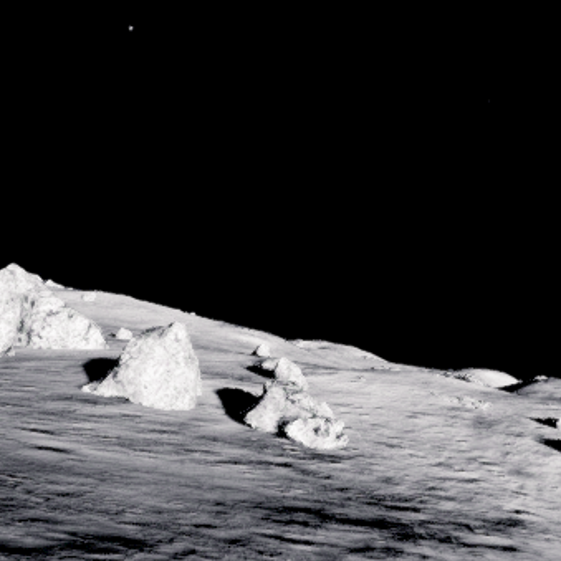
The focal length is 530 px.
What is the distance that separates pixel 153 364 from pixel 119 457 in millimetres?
11739

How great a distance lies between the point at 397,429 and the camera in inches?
1353

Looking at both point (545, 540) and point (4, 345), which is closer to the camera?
point (545, 540)

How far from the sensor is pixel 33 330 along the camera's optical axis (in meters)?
51.2

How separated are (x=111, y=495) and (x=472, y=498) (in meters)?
15.6

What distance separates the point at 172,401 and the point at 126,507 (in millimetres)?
16839

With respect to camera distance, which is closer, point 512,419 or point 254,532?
point 254,532

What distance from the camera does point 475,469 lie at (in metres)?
28.2

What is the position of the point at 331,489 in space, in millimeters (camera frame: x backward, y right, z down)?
(-18357, 1904, 7634)

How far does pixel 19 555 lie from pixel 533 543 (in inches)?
583

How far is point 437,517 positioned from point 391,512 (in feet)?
6.31

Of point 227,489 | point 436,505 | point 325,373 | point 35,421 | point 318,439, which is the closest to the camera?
point 227,489

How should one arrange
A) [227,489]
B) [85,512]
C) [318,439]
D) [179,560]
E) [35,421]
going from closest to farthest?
1. [179,560]
2. [85,512]
3. [227,489]
4. [35,421]
5. [318,439]

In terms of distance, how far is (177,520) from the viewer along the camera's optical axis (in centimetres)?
1193

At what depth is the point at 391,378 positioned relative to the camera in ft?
172

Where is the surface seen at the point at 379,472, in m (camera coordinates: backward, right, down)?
(-22.99, 4.59, 8.92)

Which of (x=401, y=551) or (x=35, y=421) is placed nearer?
(x=401, y=551)

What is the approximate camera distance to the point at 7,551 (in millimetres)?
8642

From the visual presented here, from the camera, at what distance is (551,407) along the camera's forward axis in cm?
4747

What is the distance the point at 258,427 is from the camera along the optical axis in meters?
27.0

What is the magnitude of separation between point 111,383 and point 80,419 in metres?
6.61

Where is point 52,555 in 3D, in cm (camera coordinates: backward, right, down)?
(-877, -353, 444)

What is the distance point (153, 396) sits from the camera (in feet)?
94.4
